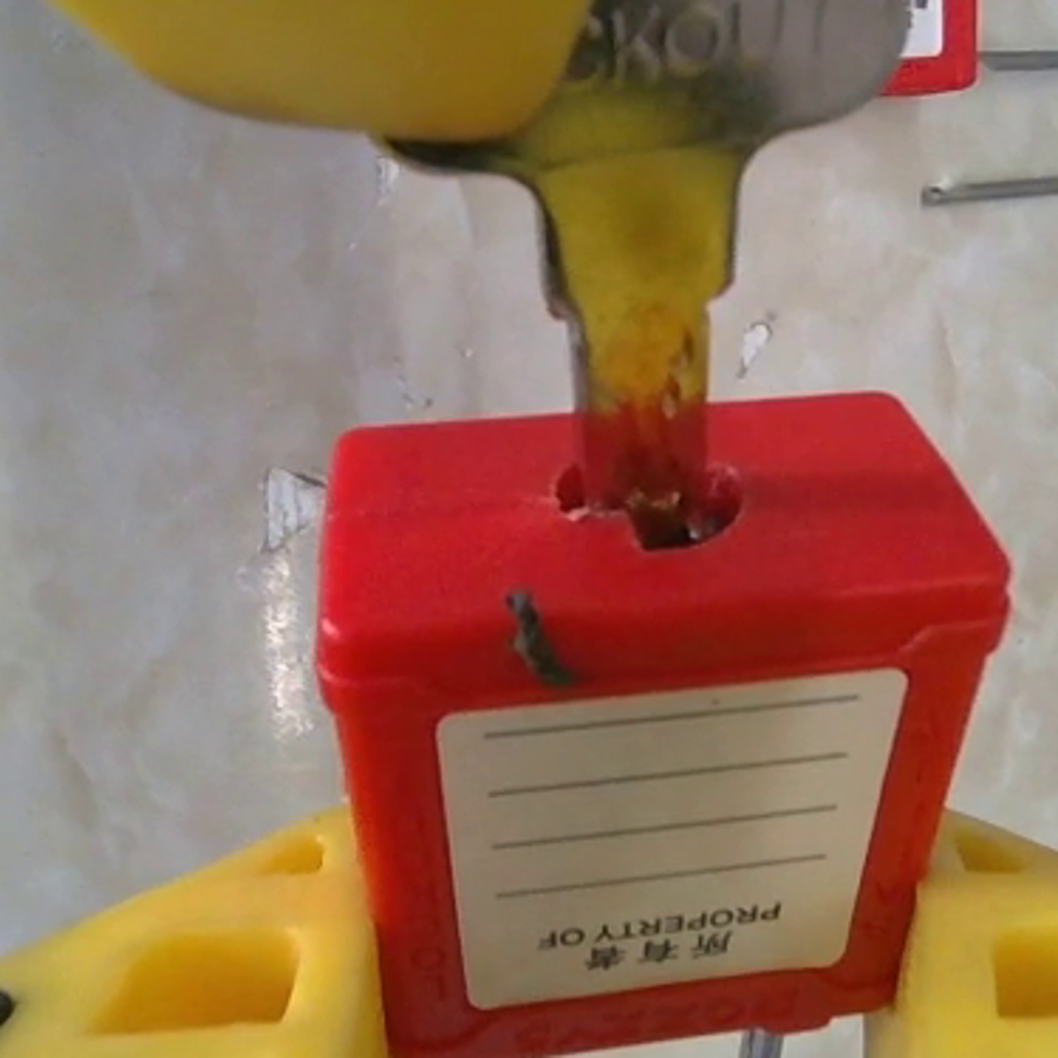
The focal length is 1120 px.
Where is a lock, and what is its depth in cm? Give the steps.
Location: (649, 776)
Endpoints: (343, 754), (969, 709)
Span in pixels = sqrt((969 - 343)^2 + (754 - 709)^2) = 628 px
True span: about 3.6 cm
Depth = focal length * true span / span in pixels = 1120 * 3.6 / 628 = 6.4 cm
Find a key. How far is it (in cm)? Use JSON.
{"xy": [742, 24], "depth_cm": 4.5}
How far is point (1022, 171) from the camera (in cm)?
23.9
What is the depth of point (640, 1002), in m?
0.062
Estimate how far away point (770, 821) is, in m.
0.068
